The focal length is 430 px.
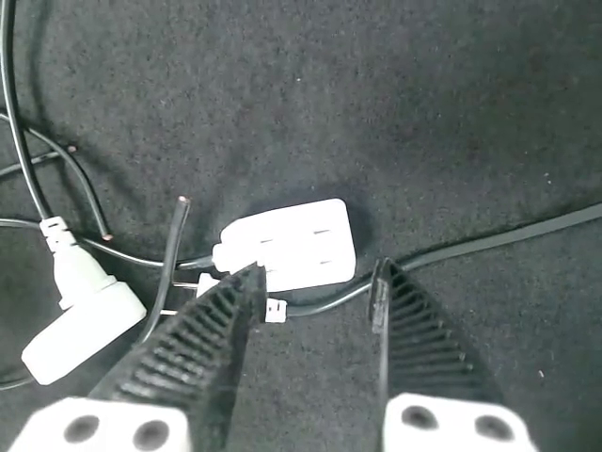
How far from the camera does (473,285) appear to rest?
168mm

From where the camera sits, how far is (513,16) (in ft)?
0.486

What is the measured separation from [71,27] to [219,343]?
0.158m

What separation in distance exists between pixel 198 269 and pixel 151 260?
0.021 meters

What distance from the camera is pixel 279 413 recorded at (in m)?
0.196

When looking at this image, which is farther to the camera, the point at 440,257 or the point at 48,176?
the point at 48,176

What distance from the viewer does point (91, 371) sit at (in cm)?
21.3

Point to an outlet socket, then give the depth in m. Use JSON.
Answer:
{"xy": [293, 243], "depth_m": 0.159}

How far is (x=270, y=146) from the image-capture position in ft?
0.569

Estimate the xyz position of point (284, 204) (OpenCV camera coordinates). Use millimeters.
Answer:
(-5, -6, 177)

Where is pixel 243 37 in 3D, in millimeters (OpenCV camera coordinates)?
(-21, -71, 167)

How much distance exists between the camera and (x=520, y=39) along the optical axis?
0.489 ft

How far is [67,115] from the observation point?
189 mm

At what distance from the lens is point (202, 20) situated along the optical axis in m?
0.169

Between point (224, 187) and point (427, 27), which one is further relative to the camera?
point (224, 187)

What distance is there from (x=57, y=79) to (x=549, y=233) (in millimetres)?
210

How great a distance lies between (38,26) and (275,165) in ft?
0.390

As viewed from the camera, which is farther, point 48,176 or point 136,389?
point 48,176
